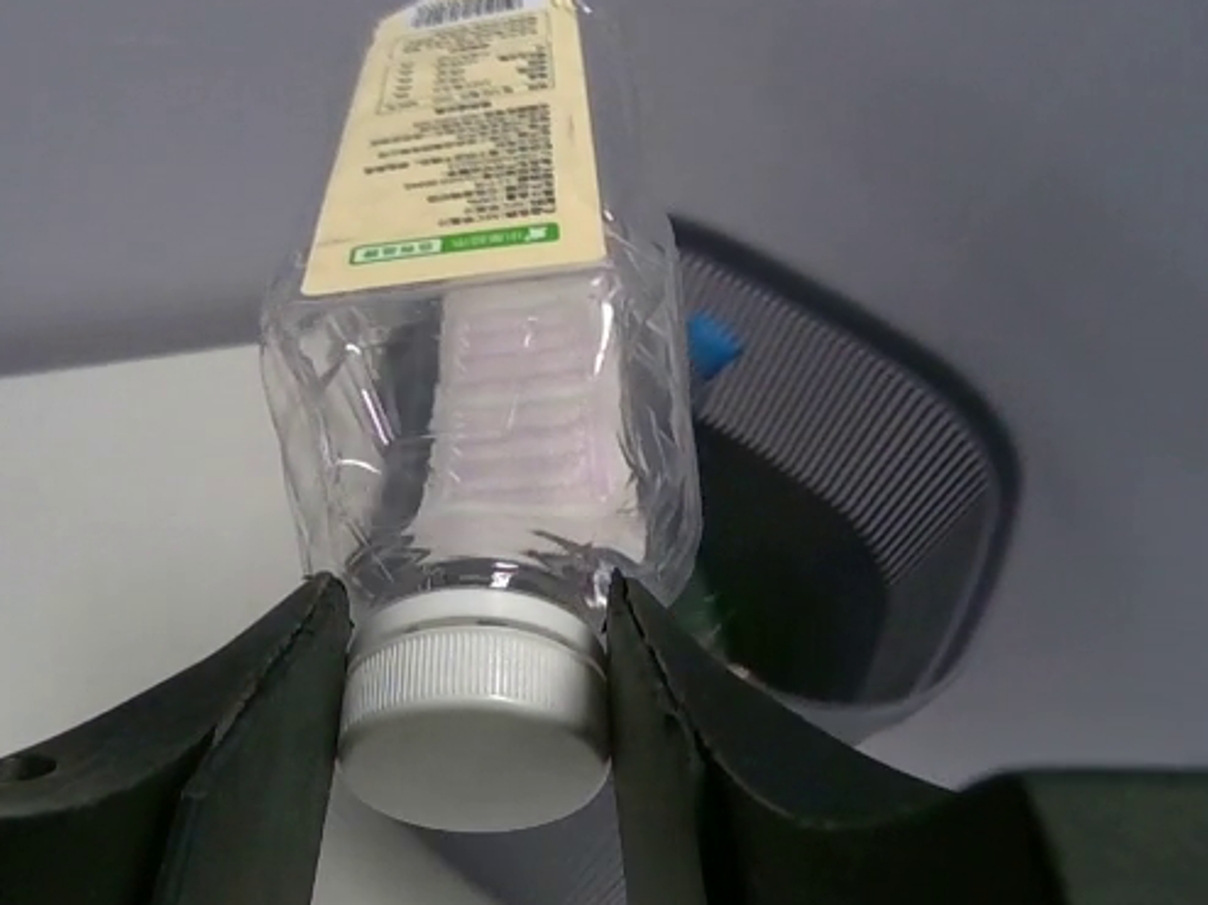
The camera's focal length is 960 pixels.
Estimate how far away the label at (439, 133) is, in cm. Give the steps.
True size ≈ 5.0 cm
Edge pixels: (342, 145), (587, 117)
Size in pixels = √((587 − 342)² + (145 − 117)²) = 247 px
Depth = focal length × true size / size in pixels = 960 × 5.0 / 247 = 19.4 cm
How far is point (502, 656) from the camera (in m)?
0.13
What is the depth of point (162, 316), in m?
0.78
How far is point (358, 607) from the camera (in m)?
0.14
